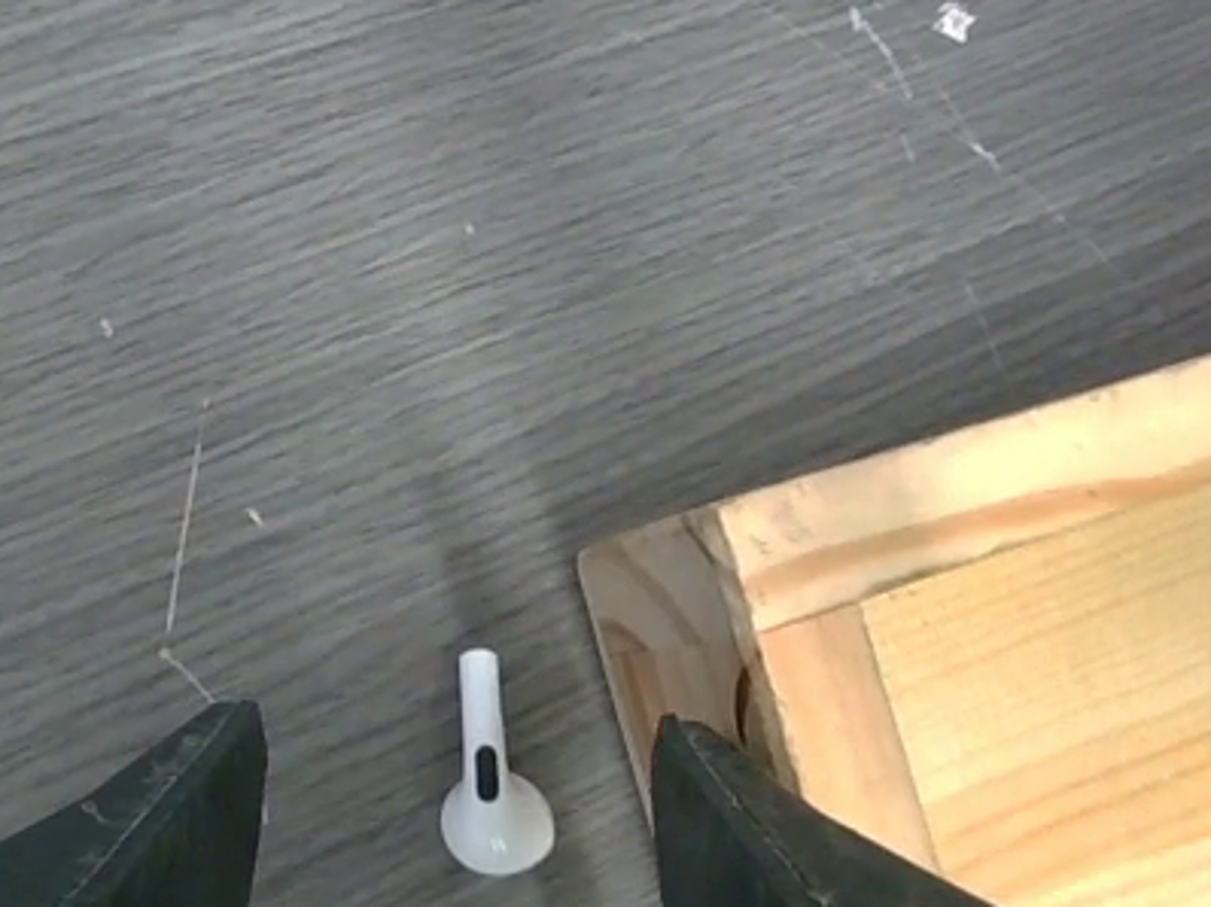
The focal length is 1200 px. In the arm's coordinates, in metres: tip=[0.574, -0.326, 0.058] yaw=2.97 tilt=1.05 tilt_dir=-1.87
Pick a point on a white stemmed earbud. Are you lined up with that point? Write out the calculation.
White stemmed earbud: at (494, 783)
Spot straight below the gripper: (414, 740)
Offset right in the picture ≈ 0.010 m
Offset up in the picture ≈ -0.005 m
Picture right, in the arm's axes = (cos(yaw), sin(yaw)) = (cos(2.97), sin(2.97)) = (-0.985, 0.171)
Picture up, in the arm's axes = (-sin(yaw), cos(yaw)) = (-0.171, -0.985)
Move = offset right × picture right + offset up × picture up = 0.010 × (-0.985, 0.171) + (-0.005) × (-0.171, -0.985) = (-0.009, 0.007) m
Goal = tip + move = (0.574, -0.326) + (-0.009, 0.007) = (0.565, -0.319) m
Distance to move = √((-0.009)² + 0.007²) = 0.011 m
Lined up (within 0.02 m)? 0.011 < 0.02, so yes
